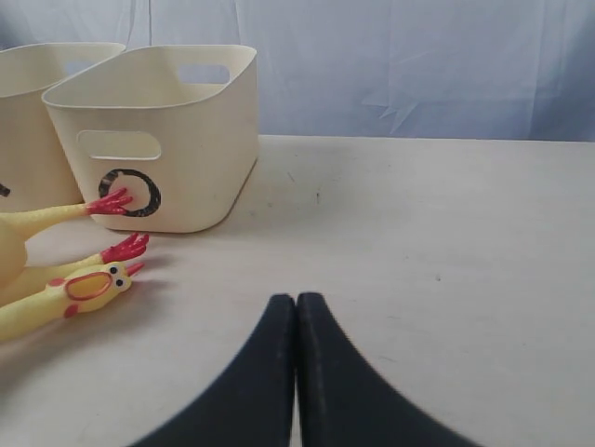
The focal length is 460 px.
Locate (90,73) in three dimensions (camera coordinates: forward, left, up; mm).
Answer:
(509, 226, 144)

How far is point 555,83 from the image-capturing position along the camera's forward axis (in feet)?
2.265

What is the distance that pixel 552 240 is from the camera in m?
0.441

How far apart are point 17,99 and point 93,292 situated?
0.216 m

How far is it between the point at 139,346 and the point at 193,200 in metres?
0.152

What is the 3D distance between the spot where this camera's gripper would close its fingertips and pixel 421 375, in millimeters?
234

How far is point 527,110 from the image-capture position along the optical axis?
2.359 ft

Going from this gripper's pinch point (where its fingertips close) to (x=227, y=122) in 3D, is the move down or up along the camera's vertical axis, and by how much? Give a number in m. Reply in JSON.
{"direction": "up", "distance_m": 0.113}

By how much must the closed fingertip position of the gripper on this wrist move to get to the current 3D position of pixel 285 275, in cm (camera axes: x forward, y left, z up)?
(29.7, 0.9, -3.3)

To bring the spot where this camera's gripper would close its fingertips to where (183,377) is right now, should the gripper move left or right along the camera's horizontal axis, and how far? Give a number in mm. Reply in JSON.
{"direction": "left", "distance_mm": 79}

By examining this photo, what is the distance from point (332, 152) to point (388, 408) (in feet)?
1.908

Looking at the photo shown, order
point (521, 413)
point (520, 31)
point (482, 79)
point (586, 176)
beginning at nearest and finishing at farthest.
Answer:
point (521, 413) → point (586, 176) → point (520, 31) → point (482, 79)

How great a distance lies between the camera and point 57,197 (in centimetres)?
51.6

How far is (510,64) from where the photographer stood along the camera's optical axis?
69.2 centimetres

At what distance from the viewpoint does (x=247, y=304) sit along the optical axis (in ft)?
1.267

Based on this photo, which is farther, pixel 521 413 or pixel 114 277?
pixel 114 277

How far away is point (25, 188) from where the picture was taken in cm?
49.6

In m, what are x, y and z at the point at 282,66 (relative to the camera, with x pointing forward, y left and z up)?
(0.773, 0.023, 0.231)

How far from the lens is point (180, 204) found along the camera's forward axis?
0.454 metres

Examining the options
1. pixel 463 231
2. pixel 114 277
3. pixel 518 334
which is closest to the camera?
pixel 518 334

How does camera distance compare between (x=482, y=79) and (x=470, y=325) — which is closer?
(x=470, y=325)

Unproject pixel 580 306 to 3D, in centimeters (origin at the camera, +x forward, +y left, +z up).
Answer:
(36.7, -22.5, -8.1)

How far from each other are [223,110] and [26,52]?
390 mm

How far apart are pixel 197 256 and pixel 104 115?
0.504ft

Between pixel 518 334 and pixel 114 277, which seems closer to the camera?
pixel 518 334

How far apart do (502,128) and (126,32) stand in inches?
25.80

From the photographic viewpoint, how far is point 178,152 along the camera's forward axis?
1.375ft
